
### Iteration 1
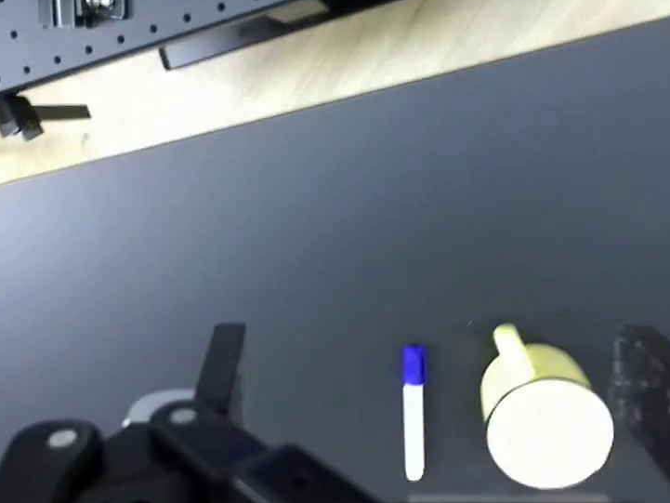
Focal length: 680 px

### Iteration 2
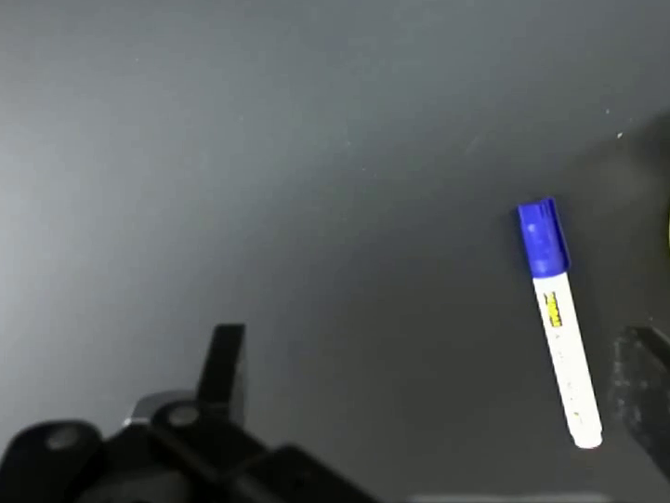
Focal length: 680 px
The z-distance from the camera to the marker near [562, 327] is 34.2 cm.
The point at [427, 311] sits 35.6 cm from the camera.
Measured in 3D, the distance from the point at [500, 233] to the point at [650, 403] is 20.8 cm.
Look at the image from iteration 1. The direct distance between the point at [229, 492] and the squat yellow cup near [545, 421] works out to 46.8 cm.
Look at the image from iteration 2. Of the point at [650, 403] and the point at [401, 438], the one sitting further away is the point at [401, 438].
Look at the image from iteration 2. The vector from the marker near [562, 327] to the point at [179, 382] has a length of 20.1 cm.
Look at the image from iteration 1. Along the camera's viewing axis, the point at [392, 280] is 59.5 cm out.
